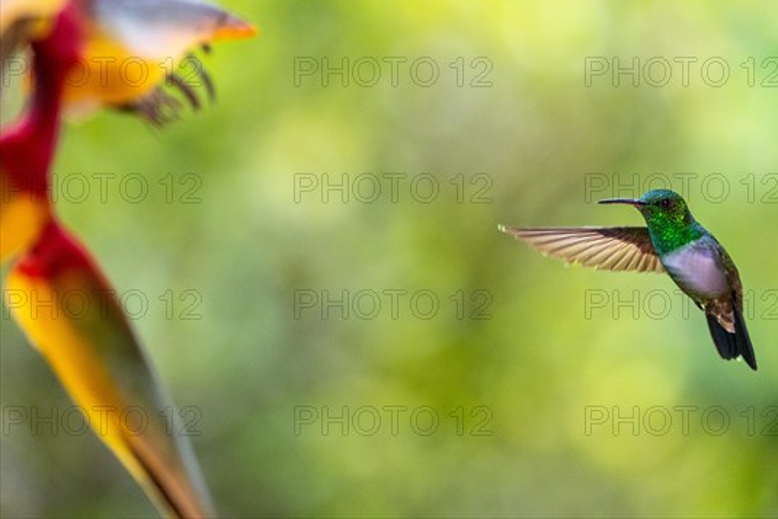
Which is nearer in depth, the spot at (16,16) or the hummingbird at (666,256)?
spot at (16,16)
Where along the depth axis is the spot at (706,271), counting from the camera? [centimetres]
69.4
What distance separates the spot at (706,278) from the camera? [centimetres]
69.0
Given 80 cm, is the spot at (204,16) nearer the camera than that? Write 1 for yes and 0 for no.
1
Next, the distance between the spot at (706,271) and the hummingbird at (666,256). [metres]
0.016
